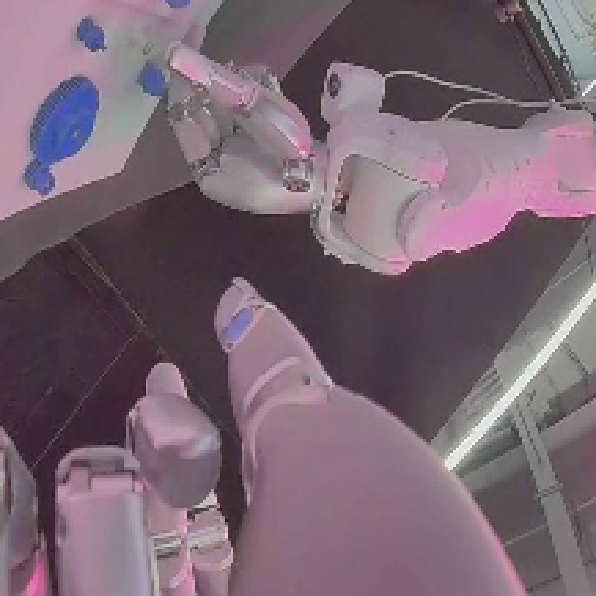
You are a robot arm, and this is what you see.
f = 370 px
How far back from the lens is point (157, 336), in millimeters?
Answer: 927
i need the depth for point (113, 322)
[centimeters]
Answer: 84.1
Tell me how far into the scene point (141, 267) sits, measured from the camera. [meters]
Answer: 0.937
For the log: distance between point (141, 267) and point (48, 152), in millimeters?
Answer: 727
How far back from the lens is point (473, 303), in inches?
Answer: 53.5
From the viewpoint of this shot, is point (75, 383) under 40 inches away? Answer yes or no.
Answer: Yes.
